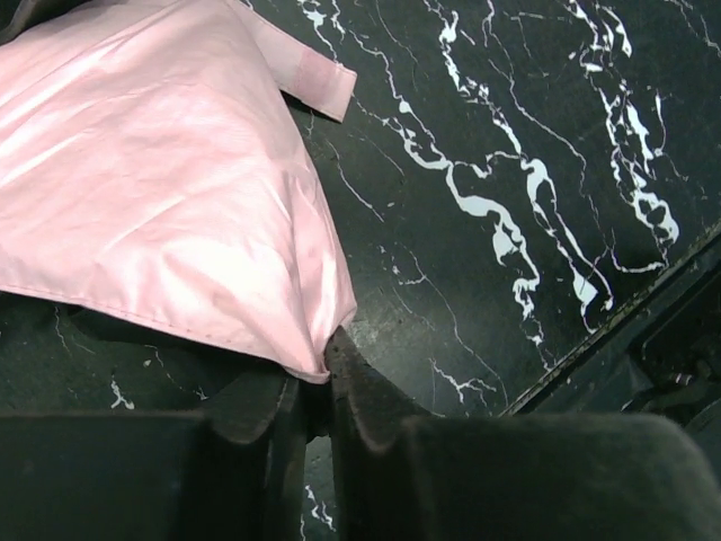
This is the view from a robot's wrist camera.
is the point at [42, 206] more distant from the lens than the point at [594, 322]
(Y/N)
N
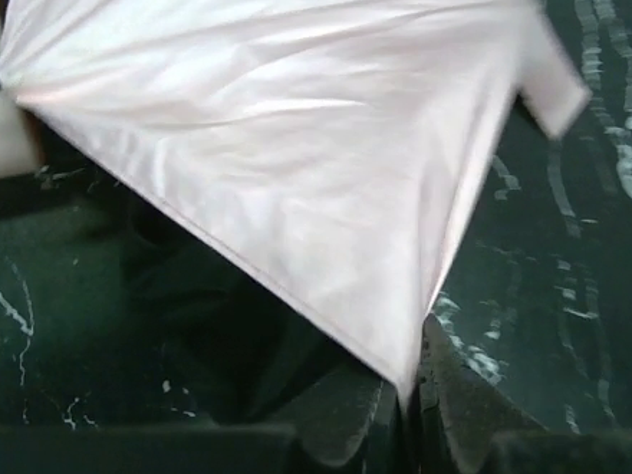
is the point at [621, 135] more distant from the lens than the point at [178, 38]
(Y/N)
Y
